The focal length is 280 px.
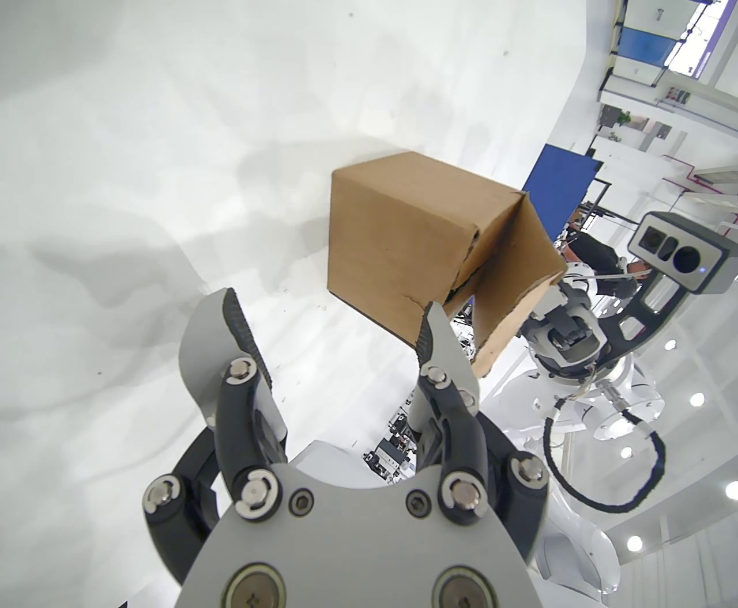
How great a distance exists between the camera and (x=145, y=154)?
77mm

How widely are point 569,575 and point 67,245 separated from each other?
0.757m

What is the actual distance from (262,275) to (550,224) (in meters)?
1.042

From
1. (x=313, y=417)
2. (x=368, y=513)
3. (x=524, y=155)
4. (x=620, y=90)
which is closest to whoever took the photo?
(x=368, y=513)

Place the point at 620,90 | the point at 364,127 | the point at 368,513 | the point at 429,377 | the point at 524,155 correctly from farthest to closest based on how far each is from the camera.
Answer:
the point at 620,90 → the point at 524,155 → the point at 364,127 → the point at 429,377 → the point at 368,513

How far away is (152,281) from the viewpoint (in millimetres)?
99

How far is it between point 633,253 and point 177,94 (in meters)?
0.296

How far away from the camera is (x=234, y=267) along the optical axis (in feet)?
0.408

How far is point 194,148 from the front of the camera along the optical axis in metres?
0.086

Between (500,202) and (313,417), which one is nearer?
(500,202)

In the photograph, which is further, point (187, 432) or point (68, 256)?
point (187, 432)

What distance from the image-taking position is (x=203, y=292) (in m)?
0.118

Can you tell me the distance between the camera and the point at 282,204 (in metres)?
0.127

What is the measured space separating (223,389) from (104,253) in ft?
0.189

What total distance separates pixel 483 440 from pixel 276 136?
127 millimetres

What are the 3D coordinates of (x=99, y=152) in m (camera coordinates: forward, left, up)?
(0.068, 0.069, 0.042)

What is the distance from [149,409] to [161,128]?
12.1cm

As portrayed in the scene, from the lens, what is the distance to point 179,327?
11.8 cm

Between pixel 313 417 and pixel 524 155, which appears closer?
pixel 313 417

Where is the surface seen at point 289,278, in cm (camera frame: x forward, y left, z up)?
(15.9, 4.0, 1.9)

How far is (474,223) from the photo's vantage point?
0.387ft

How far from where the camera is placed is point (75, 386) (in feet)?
0.310

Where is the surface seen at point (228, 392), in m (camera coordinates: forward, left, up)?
(0.076, 0.036, -0.023)
